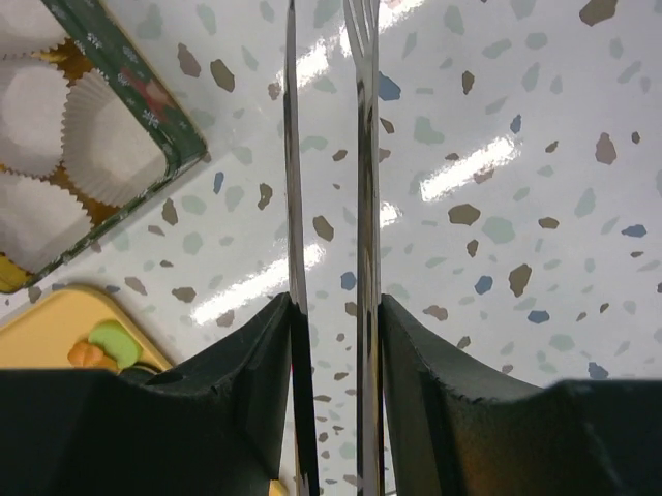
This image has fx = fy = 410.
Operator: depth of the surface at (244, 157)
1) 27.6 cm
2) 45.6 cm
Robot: 1
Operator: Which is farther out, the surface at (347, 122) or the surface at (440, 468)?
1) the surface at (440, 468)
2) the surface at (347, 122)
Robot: 2
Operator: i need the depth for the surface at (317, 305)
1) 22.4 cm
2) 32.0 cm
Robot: 2
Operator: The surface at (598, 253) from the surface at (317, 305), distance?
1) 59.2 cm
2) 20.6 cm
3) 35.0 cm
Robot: 2
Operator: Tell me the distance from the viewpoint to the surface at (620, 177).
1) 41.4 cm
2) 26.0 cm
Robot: 2
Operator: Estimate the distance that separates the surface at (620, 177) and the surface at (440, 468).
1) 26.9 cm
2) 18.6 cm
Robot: 1
